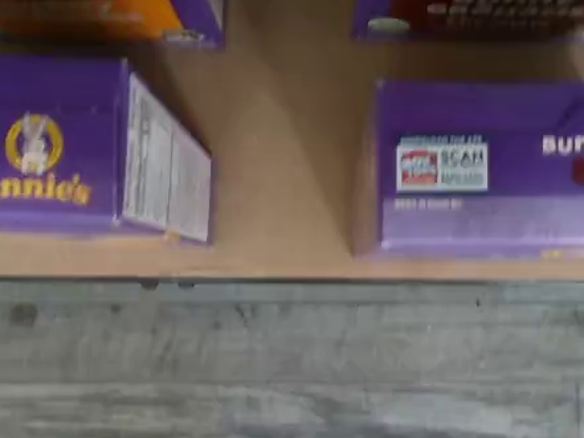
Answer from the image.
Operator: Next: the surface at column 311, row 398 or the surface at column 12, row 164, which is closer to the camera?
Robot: The surface at column 12, row 164
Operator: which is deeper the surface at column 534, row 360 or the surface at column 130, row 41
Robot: The surface at column 534, row 360
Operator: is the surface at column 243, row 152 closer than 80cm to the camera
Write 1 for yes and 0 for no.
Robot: 1
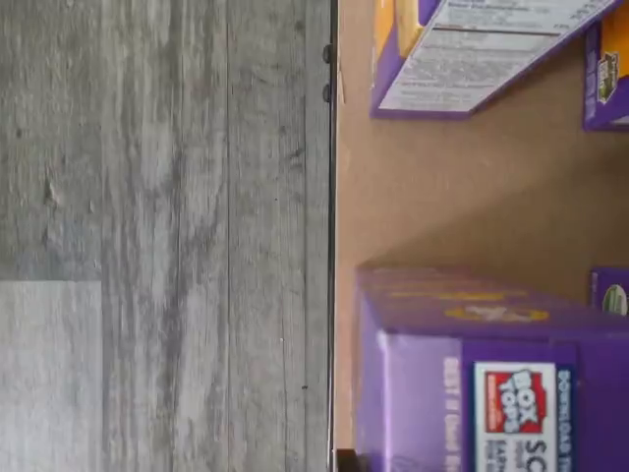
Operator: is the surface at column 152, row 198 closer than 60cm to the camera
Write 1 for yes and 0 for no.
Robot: 1
